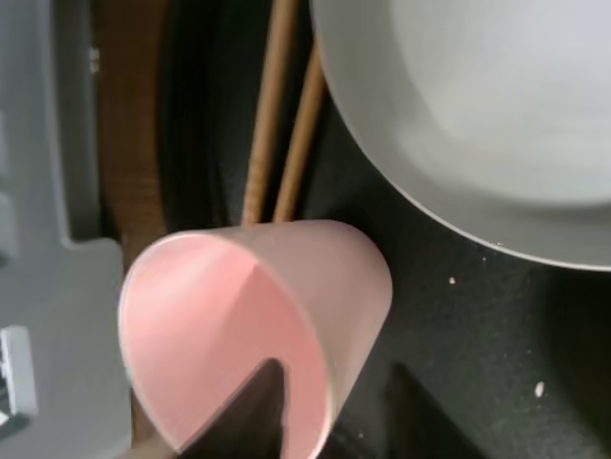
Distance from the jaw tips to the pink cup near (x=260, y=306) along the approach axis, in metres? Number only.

0.065

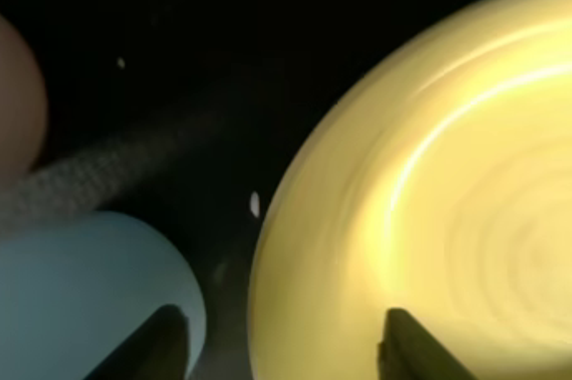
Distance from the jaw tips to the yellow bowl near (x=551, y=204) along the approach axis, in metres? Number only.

0.027

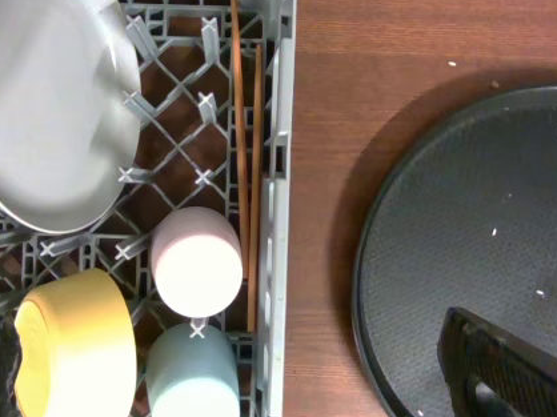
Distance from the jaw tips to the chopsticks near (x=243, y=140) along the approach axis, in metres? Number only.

0.276

